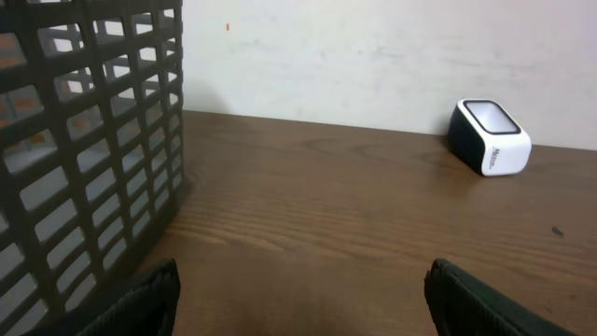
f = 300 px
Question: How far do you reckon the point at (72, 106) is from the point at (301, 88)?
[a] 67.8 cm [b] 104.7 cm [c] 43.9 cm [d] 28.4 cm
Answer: c

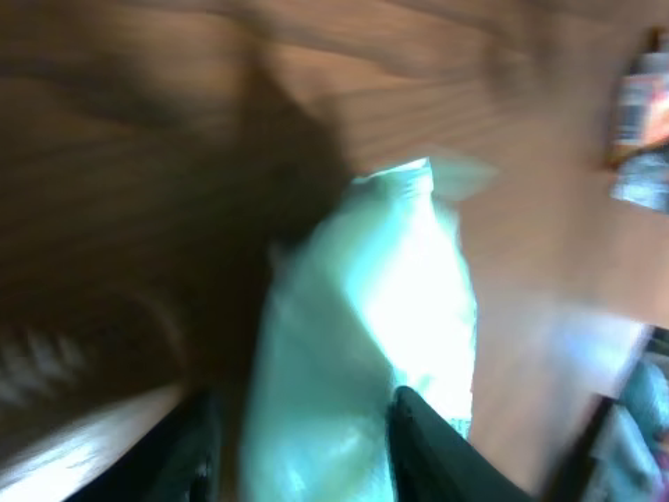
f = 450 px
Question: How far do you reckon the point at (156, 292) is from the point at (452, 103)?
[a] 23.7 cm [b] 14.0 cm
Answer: b

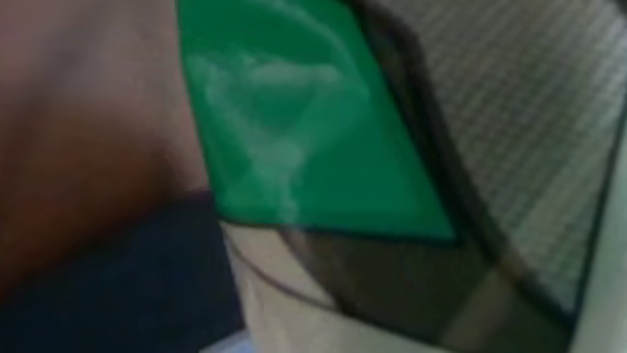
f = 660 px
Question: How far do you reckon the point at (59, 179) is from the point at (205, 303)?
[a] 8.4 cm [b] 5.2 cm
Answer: b

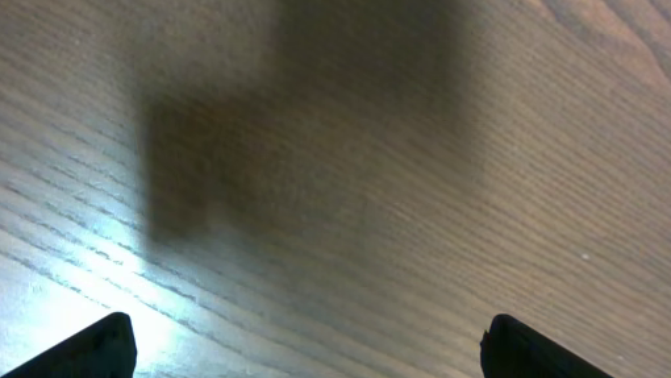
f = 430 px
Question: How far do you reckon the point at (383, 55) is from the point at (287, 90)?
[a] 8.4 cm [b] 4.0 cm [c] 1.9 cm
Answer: b

